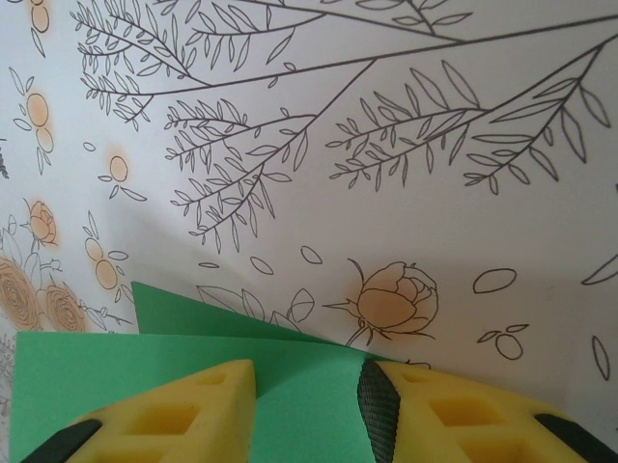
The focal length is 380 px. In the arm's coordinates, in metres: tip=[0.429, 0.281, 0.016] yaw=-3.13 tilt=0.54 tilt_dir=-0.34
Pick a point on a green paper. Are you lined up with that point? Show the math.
Green paper: pixel (70, 373)
Going straight down, the gripper lands at: (323, 366)
Gap right in the image ~ -0.067 m
Gap up in the image ~ -0.007 m
Image right, in the arm's axes = (cos(yaw), sin(yaw)) = (cos(-3.13), sin(-3.13)) = (-1.000, -0.012)
Image up, in the arm's axes = (-sin(yaw), cos(yaw)) = (0.012, -1.000)
Move = gap right * image right + gap up * image up = -0.067 * (-1.000, -0.012) + (-0.007) * (0.012, -1.000) = (0.067, 0.008) m
Goal = tip + move = (0.429, 0.281) + (0.067, 0.008) = (0.496, 0.289) m
Length of the move = sqrt(0.067**2 + 0.008**2) = 0.067 m
Lined up (within 0.02 m)? 0.067 >= 0.02, so no
